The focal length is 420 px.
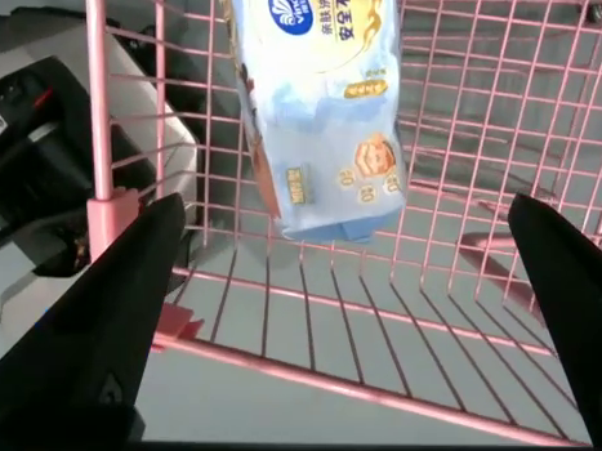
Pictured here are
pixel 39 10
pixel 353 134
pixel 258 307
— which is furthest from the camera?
pixel 258 307

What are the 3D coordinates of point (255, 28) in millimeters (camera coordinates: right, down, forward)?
(-22, -93, 200)

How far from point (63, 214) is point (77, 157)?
109 millimetres

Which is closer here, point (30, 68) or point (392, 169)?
point (392, 169)

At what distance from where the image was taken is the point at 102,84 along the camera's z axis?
0.645 ft

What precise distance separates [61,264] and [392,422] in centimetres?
83.4

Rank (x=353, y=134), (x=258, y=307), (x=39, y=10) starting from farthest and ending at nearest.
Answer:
1. (x=258, y=307)
2. (x=39, y=10)
3. (x=353, y=134)

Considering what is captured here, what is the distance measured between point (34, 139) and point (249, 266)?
0.48 m

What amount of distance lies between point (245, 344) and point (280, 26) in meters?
0.92

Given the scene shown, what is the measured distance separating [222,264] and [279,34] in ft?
2.61

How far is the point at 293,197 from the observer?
8.80 inches

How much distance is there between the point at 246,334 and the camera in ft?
3.35

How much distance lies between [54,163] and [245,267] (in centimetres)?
43.1

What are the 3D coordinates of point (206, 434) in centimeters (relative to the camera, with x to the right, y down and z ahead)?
(-24.7, 54.6, 110.5)

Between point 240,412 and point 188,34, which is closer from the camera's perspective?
point 188,34

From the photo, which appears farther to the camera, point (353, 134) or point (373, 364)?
point (373, 364)

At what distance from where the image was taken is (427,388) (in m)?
1.03

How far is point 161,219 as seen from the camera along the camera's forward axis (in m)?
0.12

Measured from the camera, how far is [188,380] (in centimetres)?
104.4

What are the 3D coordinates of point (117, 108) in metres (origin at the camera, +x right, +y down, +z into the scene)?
(-0.309, -0.196, 0.714)

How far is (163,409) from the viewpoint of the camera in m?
1.09

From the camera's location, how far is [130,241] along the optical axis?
0.11m

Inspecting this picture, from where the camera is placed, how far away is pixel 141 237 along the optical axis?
0.11 meters
